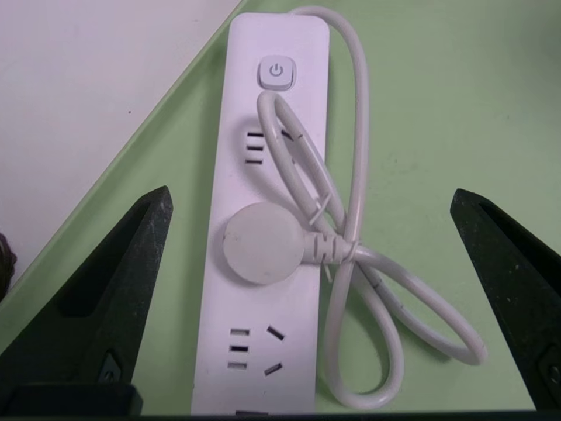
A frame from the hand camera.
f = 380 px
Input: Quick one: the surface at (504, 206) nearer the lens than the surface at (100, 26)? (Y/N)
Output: Y.
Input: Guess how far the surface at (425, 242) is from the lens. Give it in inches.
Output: 7.4
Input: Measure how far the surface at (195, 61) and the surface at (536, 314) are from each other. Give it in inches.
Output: 7.4
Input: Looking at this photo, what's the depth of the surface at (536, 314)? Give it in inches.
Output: 3.2
